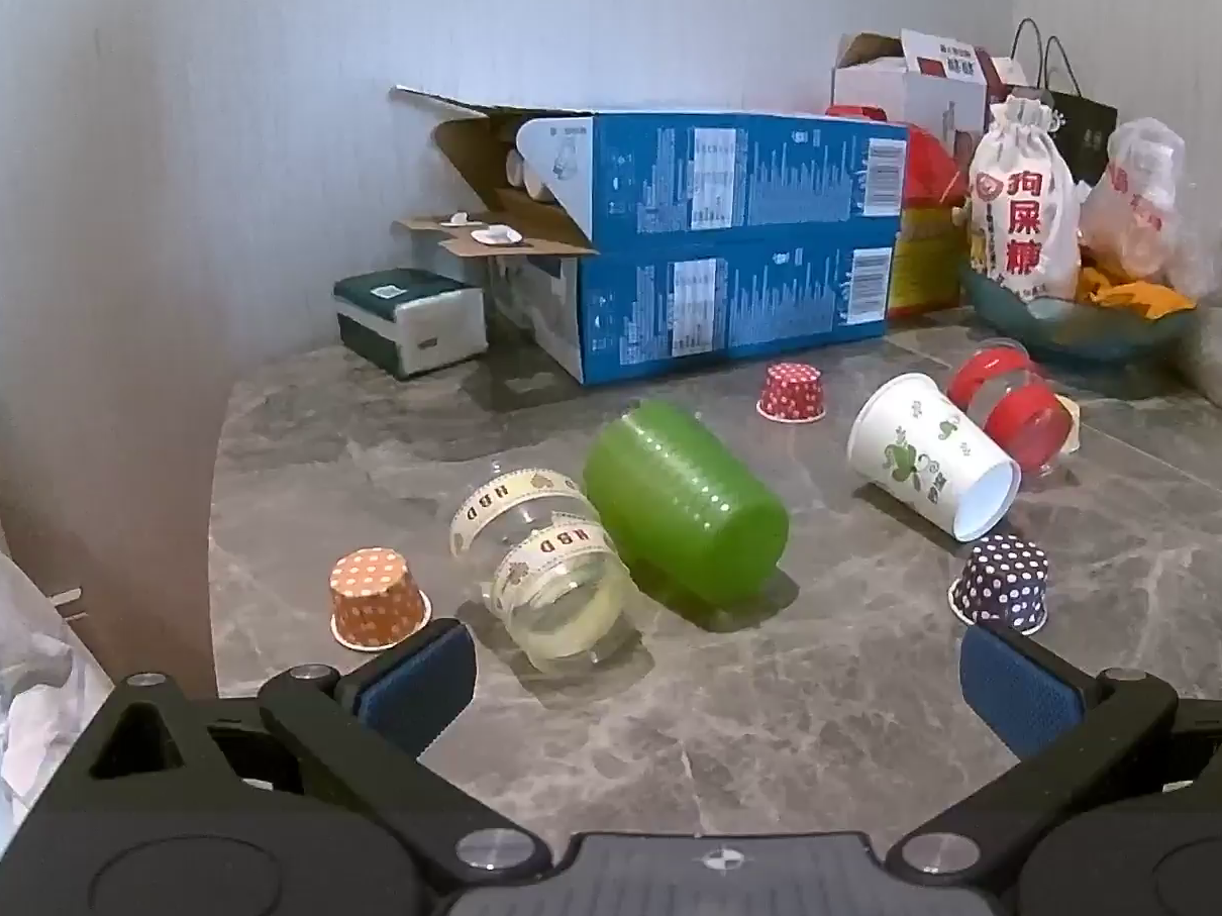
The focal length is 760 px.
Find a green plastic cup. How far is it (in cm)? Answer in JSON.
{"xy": [679, 505], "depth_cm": 32.5}
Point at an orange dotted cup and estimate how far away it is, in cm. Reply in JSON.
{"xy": [376, 596], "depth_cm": 29.6}
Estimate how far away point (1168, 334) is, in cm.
58.7
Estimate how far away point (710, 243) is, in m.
0.563
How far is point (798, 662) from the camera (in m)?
0.309
